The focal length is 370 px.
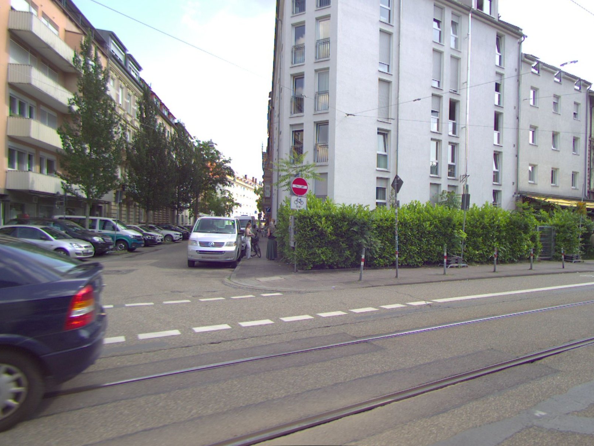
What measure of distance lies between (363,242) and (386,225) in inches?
55.5

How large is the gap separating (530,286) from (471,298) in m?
3.02

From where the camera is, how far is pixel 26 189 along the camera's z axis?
21.4 m

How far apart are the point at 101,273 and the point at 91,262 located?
0.37ft

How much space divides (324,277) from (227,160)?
45.5 metres

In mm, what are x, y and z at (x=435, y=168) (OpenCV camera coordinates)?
(8884, -3322, 23020)

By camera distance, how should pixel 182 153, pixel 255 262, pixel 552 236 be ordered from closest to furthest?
pixel 255 262, pixel 552 236, pixel 182 153

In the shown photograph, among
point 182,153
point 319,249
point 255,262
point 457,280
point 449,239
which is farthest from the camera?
point 182,153

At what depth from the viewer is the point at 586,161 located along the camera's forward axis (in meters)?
32.0

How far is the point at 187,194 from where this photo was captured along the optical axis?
137ft

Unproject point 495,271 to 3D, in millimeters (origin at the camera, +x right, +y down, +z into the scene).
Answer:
(7016, 1643, 12530)

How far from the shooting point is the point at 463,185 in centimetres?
2335

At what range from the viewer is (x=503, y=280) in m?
10.4

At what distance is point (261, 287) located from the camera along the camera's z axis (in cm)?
901

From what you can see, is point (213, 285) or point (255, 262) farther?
point (255, 262)

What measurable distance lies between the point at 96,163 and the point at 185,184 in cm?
2078

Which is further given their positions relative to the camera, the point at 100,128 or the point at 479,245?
the point at 100,128

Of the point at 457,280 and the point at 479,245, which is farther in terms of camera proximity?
the point at 479,245

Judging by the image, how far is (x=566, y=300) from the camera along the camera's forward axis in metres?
7.34

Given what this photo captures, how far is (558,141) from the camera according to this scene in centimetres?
2944

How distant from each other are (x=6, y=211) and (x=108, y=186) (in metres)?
5.94

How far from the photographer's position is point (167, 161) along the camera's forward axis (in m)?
32.8

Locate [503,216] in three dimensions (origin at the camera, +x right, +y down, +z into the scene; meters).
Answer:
(9.78, -0.30, 16.82)
